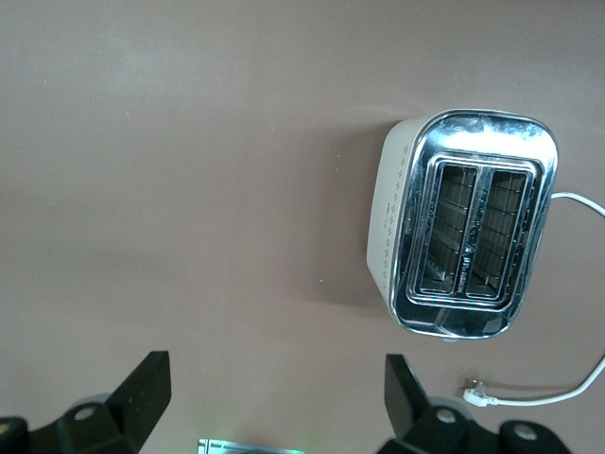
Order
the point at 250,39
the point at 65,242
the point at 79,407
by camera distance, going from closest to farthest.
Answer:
1. the point at 79,407
2. the point at 250,39
3. the point at 65,242

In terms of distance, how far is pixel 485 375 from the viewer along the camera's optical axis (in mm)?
625

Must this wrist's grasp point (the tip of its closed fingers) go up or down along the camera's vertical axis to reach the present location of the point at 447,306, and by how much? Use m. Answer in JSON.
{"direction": "down", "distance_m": 0.027}

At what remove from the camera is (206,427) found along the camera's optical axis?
650 millimetres

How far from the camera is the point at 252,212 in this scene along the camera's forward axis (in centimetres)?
56.3

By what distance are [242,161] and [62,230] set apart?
305mm

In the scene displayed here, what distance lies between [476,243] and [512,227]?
0.145ft

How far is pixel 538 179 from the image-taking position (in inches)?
14.52

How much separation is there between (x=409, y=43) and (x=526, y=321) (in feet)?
1.565

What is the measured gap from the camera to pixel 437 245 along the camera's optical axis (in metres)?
0.449

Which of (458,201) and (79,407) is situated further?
(458,201)

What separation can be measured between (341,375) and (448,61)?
520 millimetres

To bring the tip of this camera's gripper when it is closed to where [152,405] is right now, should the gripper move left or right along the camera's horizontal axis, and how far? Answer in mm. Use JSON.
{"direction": "left", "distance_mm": 45}

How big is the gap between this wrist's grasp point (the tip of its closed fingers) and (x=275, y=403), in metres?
0.536

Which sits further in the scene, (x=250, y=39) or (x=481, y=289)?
(x=250, y=39)

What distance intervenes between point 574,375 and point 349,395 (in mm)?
389

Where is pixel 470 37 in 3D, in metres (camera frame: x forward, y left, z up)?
(0.508, -0.232, 0.268)

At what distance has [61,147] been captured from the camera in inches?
21.26

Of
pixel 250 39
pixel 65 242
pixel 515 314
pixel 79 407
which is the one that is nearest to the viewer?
pixel 79 407

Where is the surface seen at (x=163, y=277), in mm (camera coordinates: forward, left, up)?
(586, 228, -79)

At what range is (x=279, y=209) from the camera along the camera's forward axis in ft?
1.842

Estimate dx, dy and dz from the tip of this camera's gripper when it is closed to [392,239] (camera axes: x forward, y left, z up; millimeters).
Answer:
(240, -108, 47)

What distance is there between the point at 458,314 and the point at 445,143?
188 millimetres

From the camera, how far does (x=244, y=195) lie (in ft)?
1.826

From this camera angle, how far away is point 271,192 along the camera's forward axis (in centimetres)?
55.6

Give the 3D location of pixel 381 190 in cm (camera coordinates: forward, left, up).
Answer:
(49.8, -10.4, 5.2)
